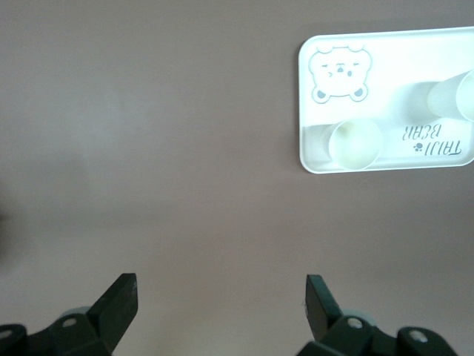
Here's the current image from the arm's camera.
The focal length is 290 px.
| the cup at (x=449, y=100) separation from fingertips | 18 in |
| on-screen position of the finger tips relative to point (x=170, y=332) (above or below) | above |
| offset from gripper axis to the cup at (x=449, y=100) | right 13 in / up 6 in |
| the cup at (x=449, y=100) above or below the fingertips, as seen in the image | above |
